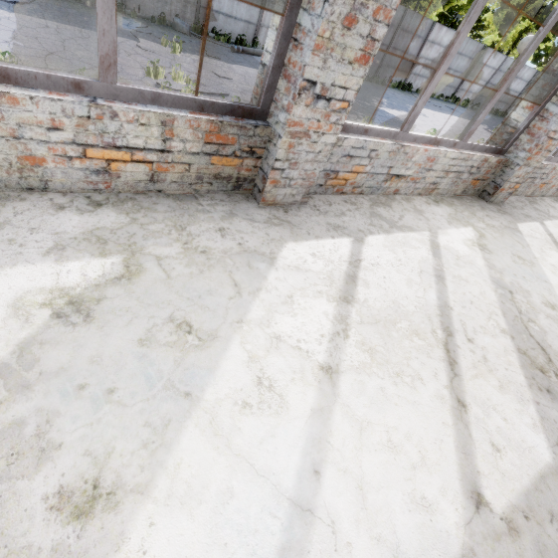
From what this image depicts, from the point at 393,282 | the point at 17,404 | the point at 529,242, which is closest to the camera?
the point at 17,404

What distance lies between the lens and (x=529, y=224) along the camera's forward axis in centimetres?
548

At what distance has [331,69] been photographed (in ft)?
7.94

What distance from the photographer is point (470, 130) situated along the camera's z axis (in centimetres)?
437

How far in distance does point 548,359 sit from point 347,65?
9.95ft

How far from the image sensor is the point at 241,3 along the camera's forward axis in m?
14.0

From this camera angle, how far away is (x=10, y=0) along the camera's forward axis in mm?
8795

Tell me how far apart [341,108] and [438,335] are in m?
2.07

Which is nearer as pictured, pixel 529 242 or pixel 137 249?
pixel 137 249

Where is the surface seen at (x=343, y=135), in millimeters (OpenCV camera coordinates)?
(662, -1485, 3273)

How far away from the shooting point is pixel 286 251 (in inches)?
109

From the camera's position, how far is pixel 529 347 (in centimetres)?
298

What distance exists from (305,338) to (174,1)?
1678cm

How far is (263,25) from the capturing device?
1506cm

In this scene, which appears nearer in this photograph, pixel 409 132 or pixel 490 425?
pixel 490 425

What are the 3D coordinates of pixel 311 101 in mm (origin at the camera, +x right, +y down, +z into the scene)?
(263, -1443, 2552)

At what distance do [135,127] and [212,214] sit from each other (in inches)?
34.9

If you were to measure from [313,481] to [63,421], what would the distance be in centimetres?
119

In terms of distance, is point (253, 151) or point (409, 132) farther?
point (409, 132)

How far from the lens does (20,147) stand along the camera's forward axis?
201cm

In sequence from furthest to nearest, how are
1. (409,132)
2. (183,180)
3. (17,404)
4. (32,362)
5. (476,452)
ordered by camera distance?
(409,132), (183,180), (476,452), (32,362), (17,404)

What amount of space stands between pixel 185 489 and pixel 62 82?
246 cm

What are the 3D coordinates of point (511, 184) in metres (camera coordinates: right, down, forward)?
(3.88, -1.59, 5.47)
